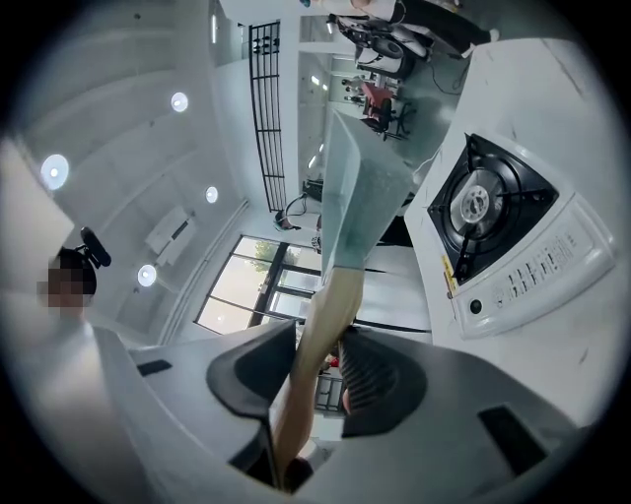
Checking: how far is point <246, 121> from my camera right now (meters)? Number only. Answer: 3.368
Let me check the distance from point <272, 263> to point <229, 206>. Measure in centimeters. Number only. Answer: 304.6
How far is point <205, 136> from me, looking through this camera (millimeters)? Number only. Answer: 3249
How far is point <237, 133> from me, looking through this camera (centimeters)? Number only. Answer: 367.6
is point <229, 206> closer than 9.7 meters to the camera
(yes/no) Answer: yes
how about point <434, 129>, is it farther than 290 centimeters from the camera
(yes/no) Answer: no
